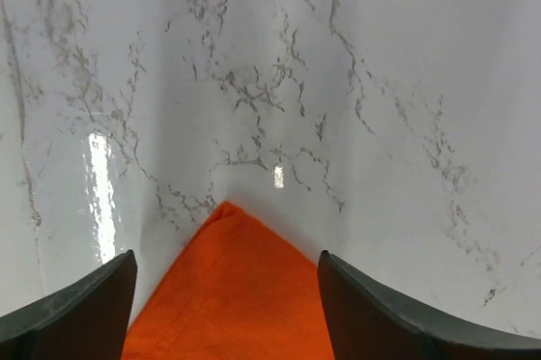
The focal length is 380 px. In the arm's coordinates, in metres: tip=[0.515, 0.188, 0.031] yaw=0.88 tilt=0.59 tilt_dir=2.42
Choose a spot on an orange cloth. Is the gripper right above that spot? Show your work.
Orange cloth: at (228, 359)
Where the gripper would land: (224, 251)
Offset right in the image ≈ 0.002 m
Offset up in the image ≈ -0.057 m
Image right, in the arm's axes = (cos(yaw), sin(yaw)) = (cos(0.88), sin(0.88)) = (0.637, 0.771)
Image up, in the arm's axes = (-sin(yaw), cos(yaw)) = (-0.771, 0.637)
Move = offset right × image right + offset up × image up = 0.002 × (0.637, 0.771) + (-0.057) × (-0.771, 0.637) = (0.045, -0.035) m
Target = tip + move = (0.515, 0.188) + (0.045, -0.035) = (0.560, 0.153) m
Length of the move = √(0.045² + (-0.035)²) = 0.057 m
Lined up (within 0.02 m)? 0.057 ≥ 0.02, so no
